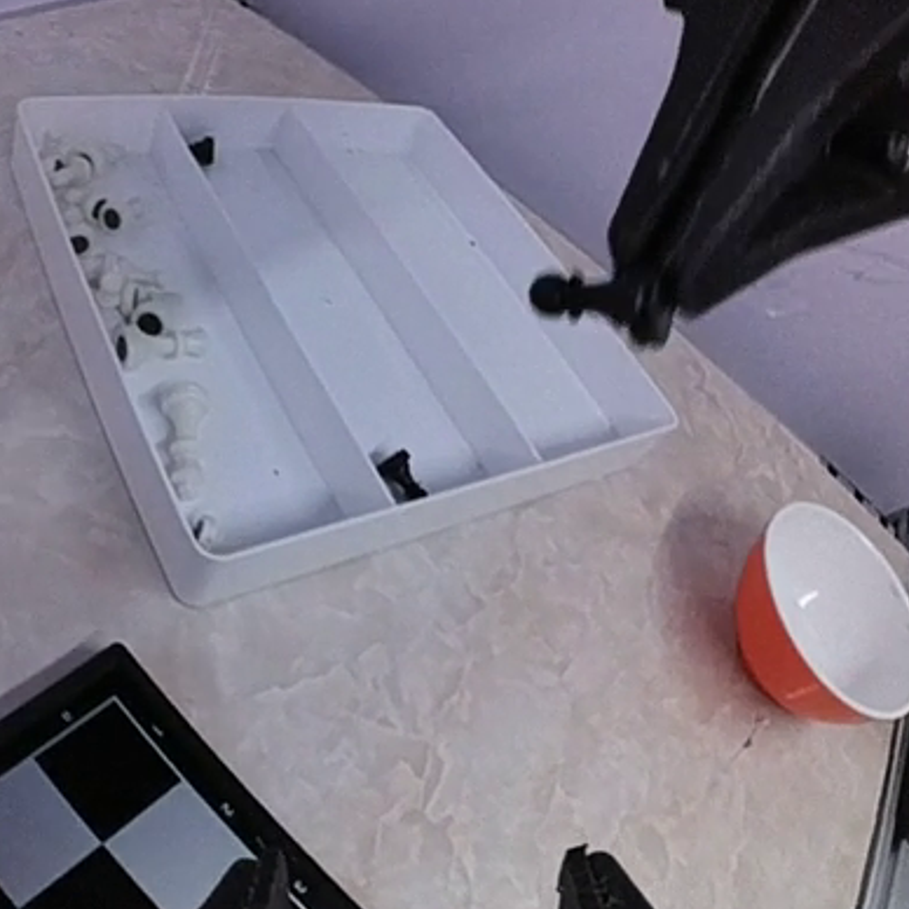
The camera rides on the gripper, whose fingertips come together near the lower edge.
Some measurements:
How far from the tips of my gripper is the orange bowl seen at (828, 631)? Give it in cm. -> 36.8 cm.
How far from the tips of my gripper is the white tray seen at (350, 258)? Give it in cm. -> 37.0 cm.
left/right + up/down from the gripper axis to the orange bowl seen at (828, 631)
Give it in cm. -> Right: 21.7 cm and down: 15.5 cm.
